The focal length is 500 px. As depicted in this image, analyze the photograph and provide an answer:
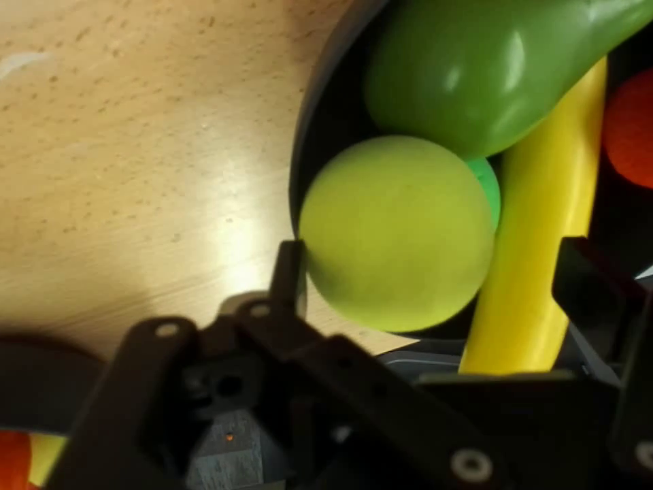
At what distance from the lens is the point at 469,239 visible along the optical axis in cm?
14.9

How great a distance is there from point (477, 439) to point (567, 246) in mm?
109

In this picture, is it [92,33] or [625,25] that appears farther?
[92,33]

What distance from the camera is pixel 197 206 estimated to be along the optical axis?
0.231m

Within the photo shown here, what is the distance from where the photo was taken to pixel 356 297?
153mm

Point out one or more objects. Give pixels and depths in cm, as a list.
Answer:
- green pear-like toy [469, 75]: 14.8 cm
- yellow round toy [399, 231]: 14.5 cm
- banana [515, 327]: 20.1 cm

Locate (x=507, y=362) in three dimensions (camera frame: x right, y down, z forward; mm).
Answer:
(76, 49, 204)

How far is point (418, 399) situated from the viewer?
0.076m

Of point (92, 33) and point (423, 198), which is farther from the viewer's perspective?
point (92, 33)

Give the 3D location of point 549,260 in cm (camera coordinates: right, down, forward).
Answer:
(8.9, 0.6, 19.3)

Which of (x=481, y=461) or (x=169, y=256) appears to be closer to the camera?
(x=481, y=461)

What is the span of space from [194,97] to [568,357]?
1.174 m

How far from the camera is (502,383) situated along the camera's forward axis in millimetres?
92

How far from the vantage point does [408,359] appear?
1152 millimetres

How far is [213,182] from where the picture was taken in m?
0.224

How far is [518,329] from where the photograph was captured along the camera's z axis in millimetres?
200

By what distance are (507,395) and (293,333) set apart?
44 millimetres

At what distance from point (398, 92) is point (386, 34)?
0.019 metres
